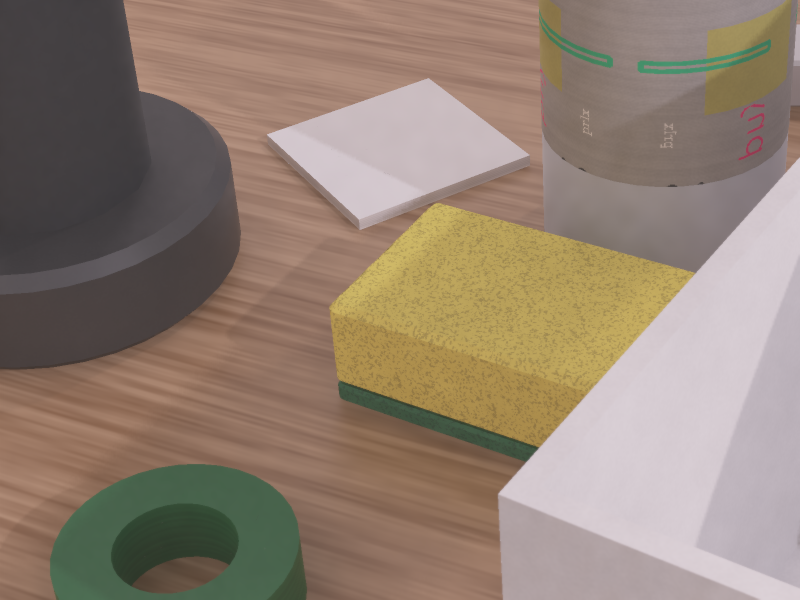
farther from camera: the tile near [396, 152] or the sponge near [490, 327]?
the tile

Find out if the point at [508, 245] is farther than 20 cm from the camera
yes

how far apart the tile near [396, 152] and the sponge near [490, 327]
approximately 14.9 cm

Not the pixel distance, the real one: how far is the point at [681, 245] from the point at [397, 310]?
approximately 9.8 cm

